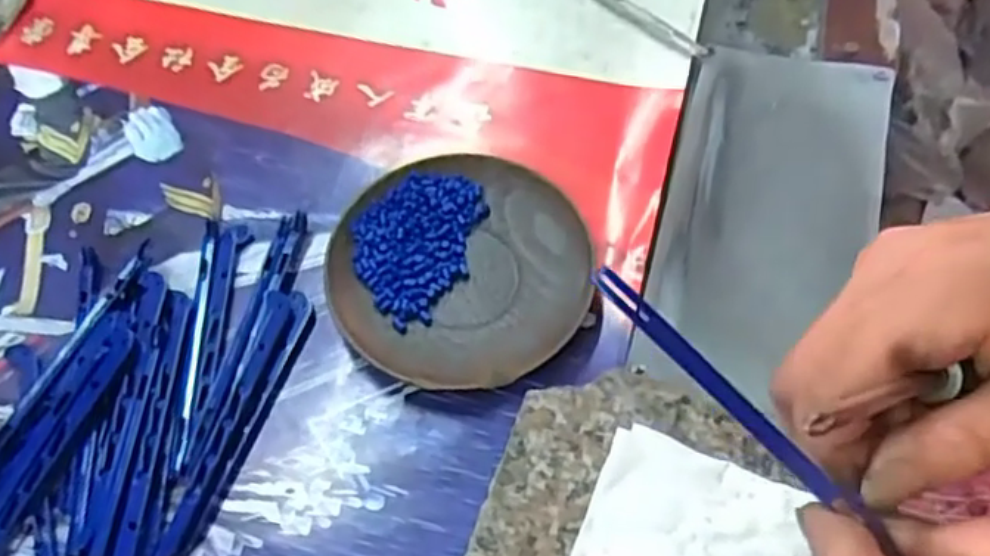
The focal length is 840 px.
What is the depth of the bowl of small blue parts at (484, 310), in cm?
37.3
